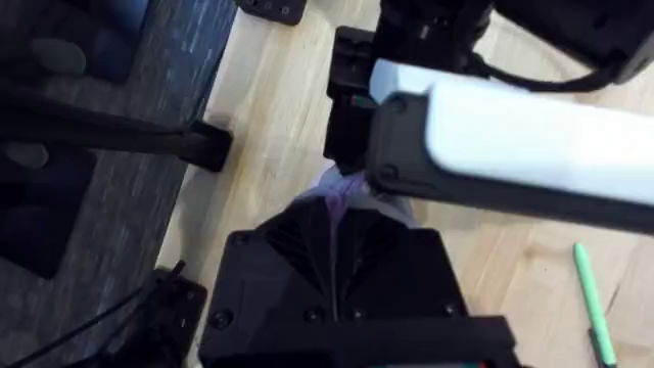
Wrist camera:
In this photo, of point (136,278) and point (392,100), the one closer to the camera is point (392,100).
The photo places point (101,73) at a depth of 138.7 cm.
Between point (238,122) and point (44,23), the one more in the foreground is point (238,122).
